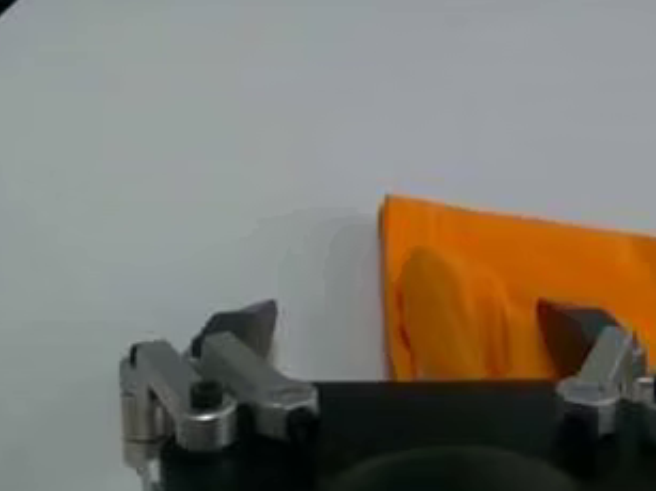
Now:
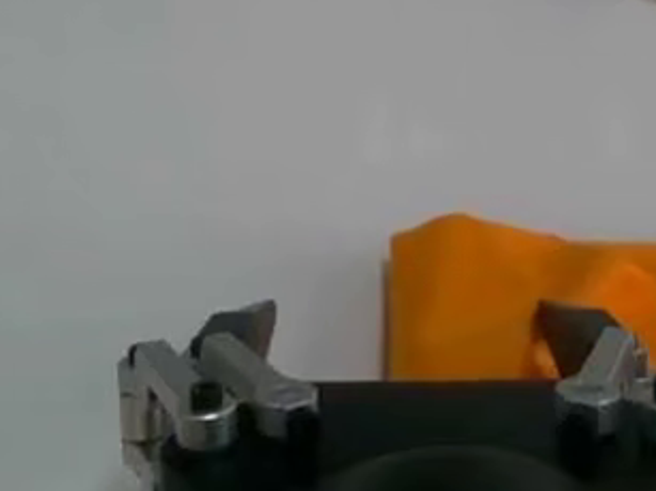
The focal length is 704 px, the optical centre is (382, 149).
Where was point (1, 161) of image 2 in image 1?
[164, 135]
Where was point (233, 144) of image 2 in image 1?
[353, 116]
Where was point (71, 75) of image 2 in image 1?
[220, 74]
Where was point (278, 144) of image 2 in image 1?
[393, 115]
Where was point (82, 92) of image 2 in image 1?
[228, 85]
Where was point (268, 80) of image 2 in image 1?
[386, 67]
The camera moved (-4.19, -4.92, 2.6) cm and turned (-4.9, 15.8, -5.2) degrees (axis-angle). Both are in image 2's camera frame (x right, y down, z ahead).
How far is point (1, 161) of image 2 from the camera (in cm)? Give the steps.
In image 1: (164, 135)
Lens distortion: small
Corrected for the turn = (164, 135) rotated by (4.9, -15.8, 5.2) degrees = (-72, 36)
Parallax in y = 36 - 161 = -125 px
Pixels from centre = 36 - 149 = -113 px
Depth = (focal length * move down - pixels from centre * move ahead) / parallax = (704 * (-4.92) - (-113) * 2.6) / (-125) = (-3463.68 - (-293.8)) / (-125) = -3169.88 / (-125) = 25.4 cm
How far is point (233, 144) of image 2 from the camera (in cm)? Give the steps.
In image 1: (353, 116)
Lens distortion: small
Corrected for the turn = (353, 116) rotated by (4.9, -15.8, 5.2) degrees = (156, 40)
Parallax in y = 40 - 144 = -104 px
Pixels from centre = 40 - 149 = -109 px
Depth = (focal length * move down - pixels from centre * move ahead) / parallax = (704 * (-4.92) - (-109) * 2.6) / (-104) = (-3463.68 - (-283.4)) / (-104) = -3180.28 / (-104) = 30.6 cm
